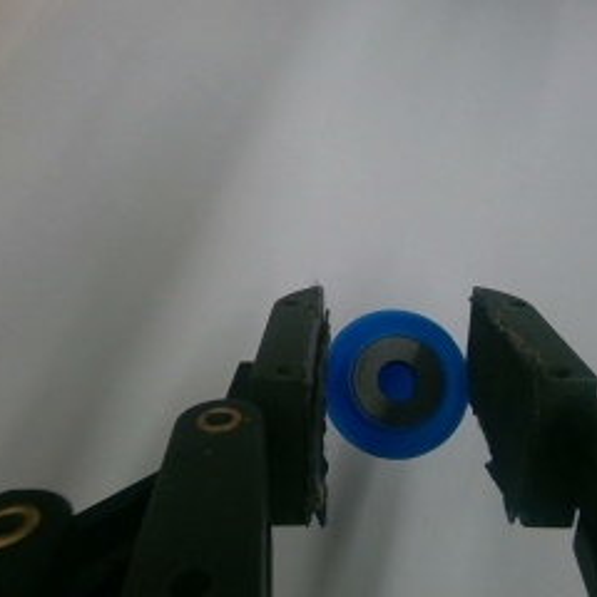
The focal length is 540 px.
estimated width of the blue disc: 0.023 meters
